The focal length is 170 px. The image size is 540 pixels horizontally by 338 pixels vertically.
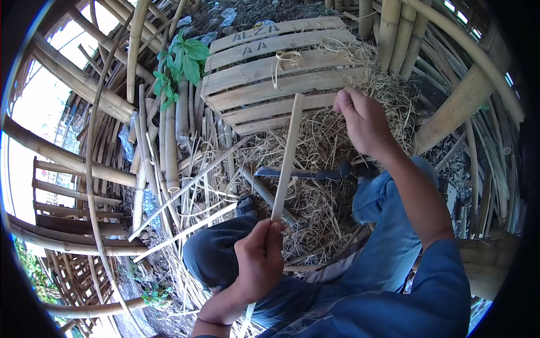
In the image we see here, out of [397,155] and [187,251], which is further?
[187,251]

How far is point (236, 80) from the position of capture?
1.696 ft

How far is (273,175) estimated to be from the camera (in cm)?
74.1

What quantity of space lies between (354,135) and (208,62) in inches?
24.48

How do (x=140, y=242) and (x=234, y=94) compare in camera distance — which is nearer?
(x=234, y=94)

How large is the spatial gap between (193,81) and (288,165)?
1.02m

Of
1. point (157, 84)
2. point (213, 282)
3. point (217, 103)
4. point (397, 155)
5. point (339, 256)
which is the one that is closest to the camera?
point (397, 155)

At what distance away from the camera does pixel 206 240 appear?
0.32 metres

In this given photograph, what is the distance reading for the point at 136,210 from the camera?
950mm

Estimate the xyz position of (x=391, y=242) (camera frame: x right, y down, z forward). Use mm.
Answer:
(271, 175, 273)

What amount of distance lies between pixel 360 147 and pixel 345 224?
57.2 centimetres

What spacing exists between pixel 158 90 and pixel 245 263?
48.51 inches

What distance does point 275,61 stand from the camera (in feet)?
1.62

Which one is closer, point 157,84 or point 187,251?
point 187,251

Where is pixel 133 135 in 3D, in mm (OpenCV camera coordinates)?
(-976, -194, 977)

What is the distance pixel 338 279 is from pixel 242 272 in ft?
1.22

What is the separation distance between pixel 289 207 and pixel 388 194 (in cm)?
45.8

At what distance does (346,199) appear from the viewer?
2.211ft

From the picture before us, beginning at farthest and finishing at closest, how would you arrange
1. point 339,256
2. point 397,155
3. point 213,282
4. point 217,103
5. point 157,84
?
point 157,84
point 217,103
point 339,256
point 213,282
point 397,155

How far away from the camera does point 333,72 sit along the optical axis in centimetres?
46.4

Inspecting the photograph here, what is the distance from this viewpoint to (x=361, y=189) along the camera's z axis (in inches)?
23.31

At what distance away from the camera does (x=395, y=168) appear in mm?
204

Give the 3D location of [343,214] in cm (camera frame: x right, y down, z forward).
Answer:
(33.5, 22.8, 67.2)
